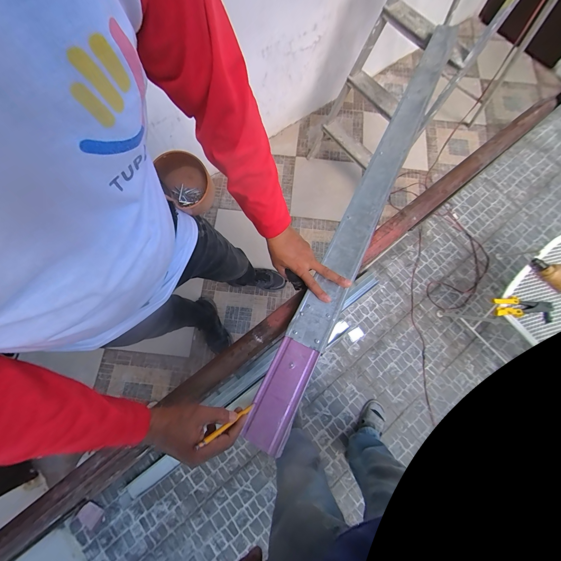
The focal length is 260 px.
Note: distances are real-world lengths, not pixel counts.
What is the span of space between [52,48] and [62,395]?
1.131ft

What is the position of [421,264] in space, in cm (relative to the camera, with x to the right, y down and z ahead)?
(78.8, -9.0, 144.2)

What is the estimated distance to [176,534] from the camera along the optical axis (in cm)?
106.3

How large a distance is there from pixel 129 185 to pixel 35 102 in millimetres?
92

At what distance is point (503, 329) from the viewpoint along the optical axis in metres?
1.316

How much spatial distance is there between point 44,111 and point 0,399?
29.2 cm

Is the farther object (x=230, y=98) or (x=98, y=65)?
(x=230, y=98)

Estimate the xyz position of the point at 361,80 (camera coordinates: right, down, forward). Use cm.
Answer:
(38.6, -94.9, 122.1)

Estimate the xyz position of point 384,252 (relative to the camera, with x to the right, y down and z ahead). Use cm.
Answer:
(58.8, -15.7, 145.4)

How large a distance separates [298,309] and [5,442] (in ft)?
1.357

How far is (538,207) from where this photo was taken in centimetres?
159.3

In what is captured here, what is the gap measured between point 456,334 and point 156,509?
1.600 meters

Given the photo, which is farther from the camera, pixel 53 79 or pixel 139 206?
pixel 139 206

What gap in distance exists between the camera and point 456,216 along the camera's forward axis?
5.064 ft

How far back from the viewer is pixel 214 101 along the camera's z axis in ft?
0.993

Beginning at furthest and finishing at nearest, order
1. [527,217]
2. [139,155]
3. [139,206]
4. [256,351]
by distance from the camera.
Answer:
[527,217] → [256,351] → [139,206] → [139,155]

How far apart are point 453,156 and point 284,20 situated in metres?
1.262

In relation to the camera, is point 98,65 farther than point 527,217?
No

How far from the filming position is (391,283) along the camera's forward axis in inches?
55.33

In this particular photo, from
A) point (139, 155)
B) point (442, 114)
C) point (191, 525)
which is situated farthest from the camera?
point (442, 114)

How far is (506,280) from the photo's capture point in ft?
4.639

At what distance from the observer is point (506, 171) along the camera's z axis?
5.590ft

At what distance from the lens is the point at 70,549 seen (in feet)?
3.466
